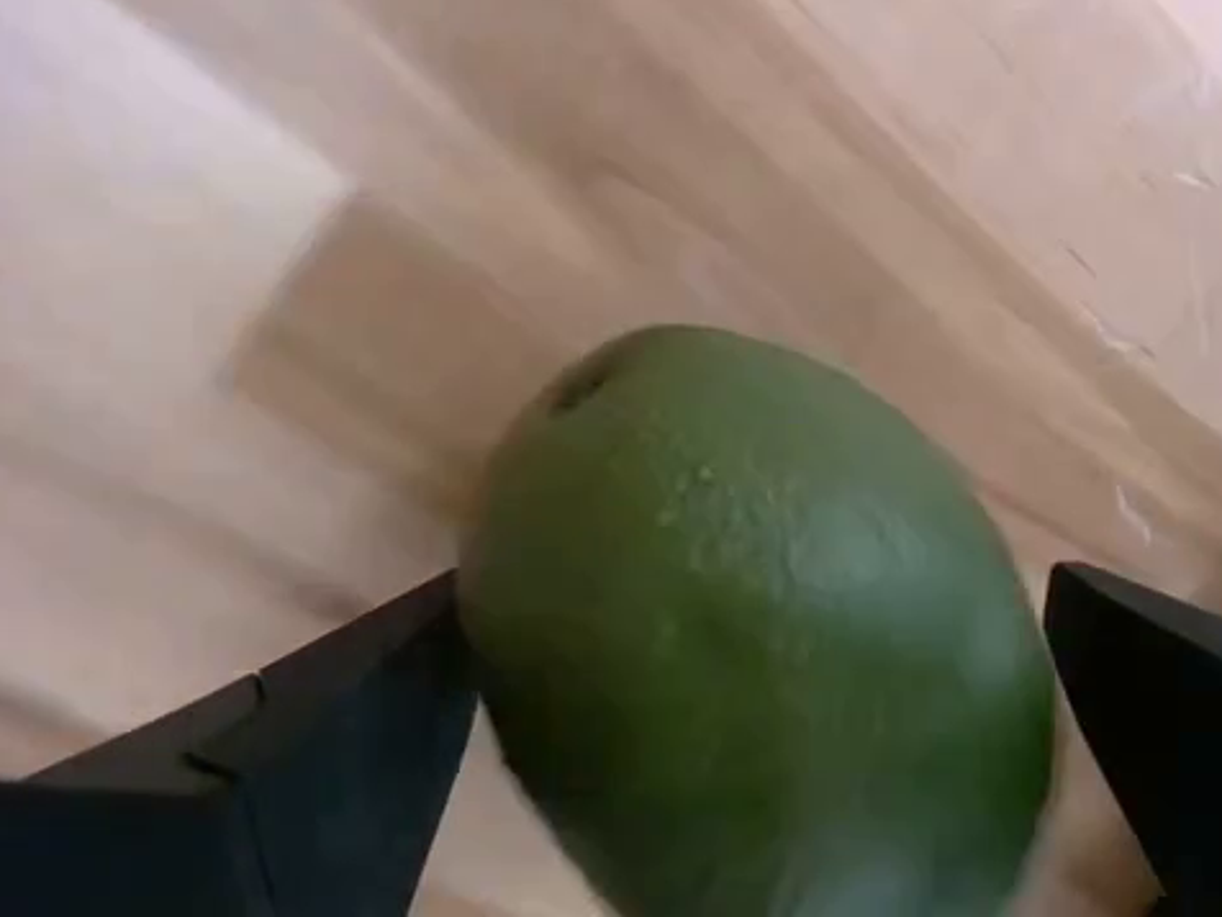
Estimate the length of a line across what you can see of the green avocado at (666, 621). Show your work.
Real size ≈ 6.0 cm
Opposite edges: (463, 621), (1033, 621)
Size in pixels = 1033 − 463 = 570 px
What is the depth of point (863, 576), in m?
0.08
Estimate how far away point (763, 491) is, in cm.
7.7
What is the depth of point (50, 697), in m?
0.12
